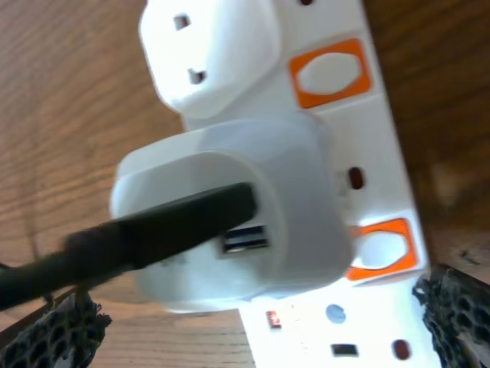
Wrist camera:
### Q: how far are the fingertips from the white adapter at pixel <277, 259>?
Looks like 29 mm.

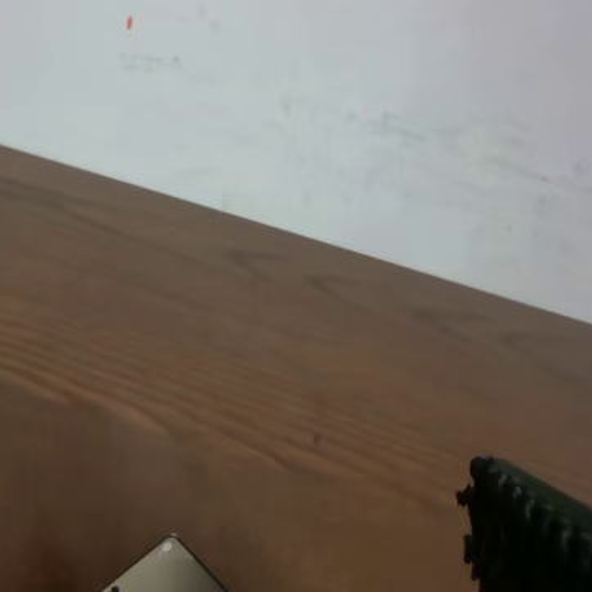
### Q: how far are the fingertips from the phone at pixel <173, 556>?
Looks like 177 mm.

